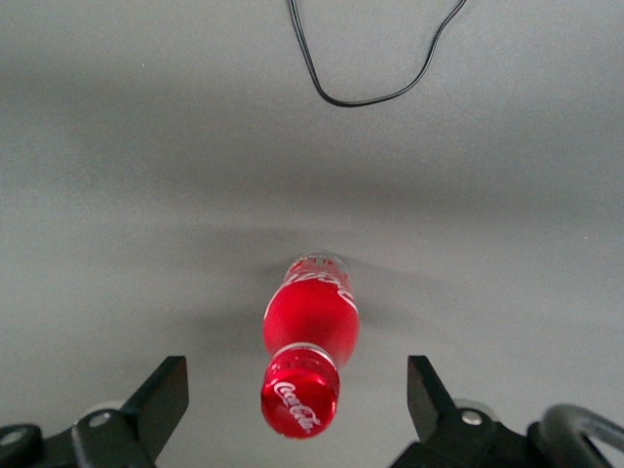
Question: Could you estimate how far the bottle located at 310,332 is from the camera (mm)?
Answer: approx. 172 mm

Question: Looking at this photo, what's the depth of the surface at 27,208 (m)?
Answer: approx. 0.306 m

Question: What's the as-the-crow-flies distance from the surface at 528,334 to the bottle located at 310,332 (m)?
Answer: approx. 0.222 m

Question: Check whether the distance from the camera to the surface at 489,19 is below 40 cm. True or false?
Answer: true

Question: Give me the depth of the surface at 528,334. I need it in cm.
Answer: approx. 30.3 cm

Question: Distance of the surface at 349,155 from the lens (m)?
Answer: approx. 0.294 m

